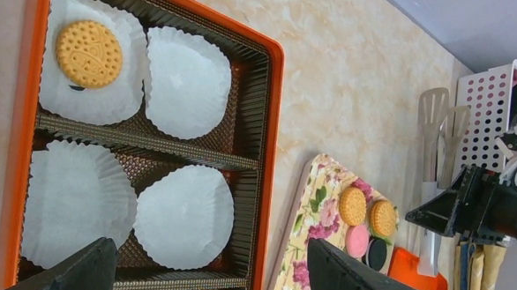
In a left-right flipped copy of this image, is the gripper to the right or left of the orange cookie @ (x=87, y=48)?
left
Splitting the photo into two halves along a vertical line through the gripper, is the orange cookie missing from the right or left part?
right
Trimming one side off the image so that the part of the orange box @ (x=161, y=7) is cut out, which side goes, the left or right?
left
